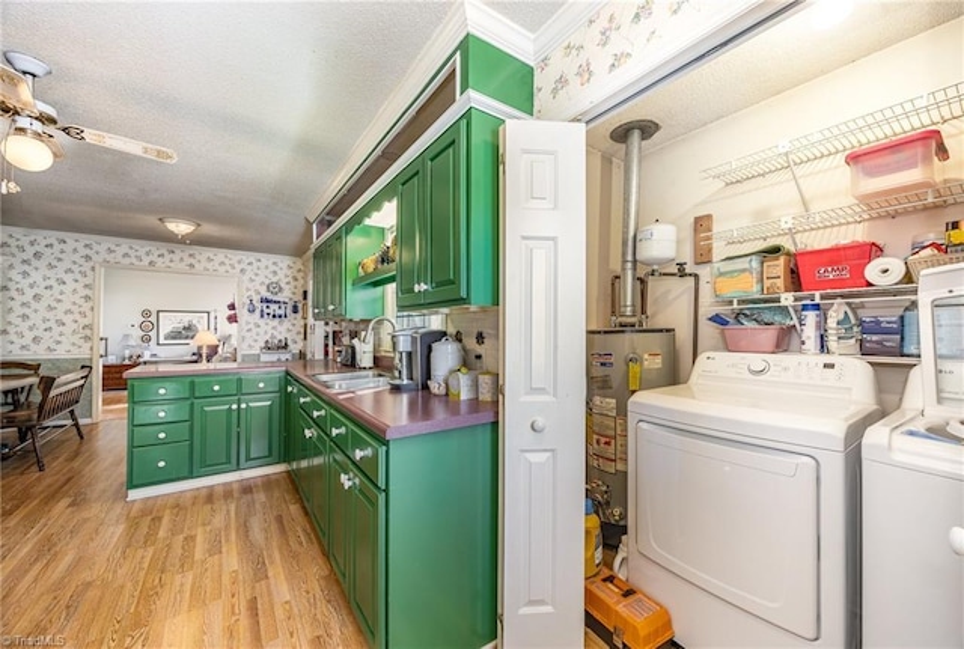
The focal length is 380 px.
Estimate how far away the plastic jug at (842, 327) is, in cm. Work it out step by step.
Edge pixels: (842, 300), (842, 354)
Physical size ≈ 22.2 cm
Size in the image = 354 - 300 = 54 px
Depth = focal length · physical size / size in the image = 380 · 22.2 / 54 = 156.2 cm
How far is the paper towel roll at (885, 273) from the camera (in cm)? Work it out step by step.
Edge pixels: (863, 271), (907, 271)
Physical size ≈ 16.2 cm
Size in the image = 907 - 863 = 44 px
Depth = focal length · physical size / size in the image = 380 · 16.2 / 44 = 139.9 cm
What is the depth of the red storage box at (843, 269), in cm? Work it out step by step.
Edge pixels: (796, 265), (882, 253)
Physical size ≈ 35.7 cm
Size in the image = √((882 - 796)² + (265 - 253)²) = 87 px
Depth = focal length · physical size / size in the image = 380 · 35.7 / 87 = 155.9 cm
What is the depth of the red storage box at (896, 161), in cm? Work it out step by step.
Edge pixels: (849, 178), (949, 153)
Physical size ≈ 37.0 cm
Size in the image = √((949 - 849)² + (178 - 153)²) = 103 px
Depth = focal length · physical size / size in the image = 380 · 37.0 / 103 = 136.5 cm
